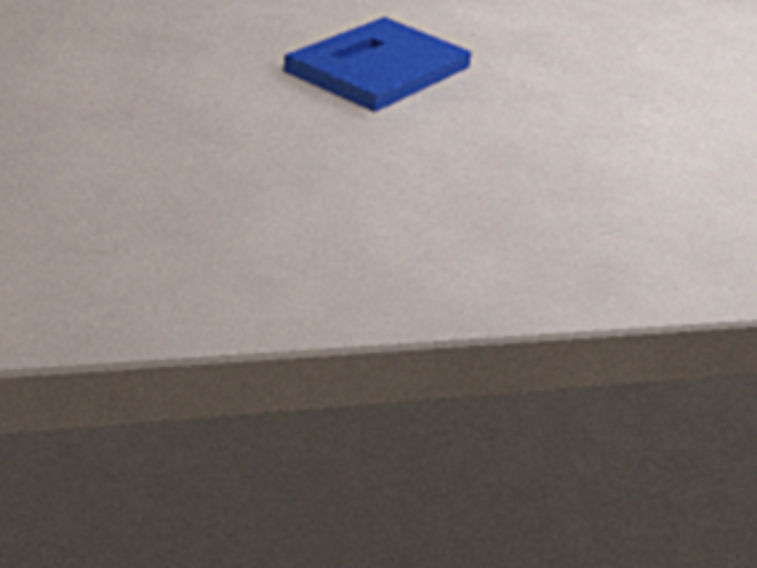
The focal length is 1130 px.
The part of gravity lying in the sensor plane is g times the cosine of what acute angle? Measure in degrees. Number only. 35
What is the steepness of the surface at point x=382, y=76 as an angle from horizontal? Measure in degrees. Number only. 1
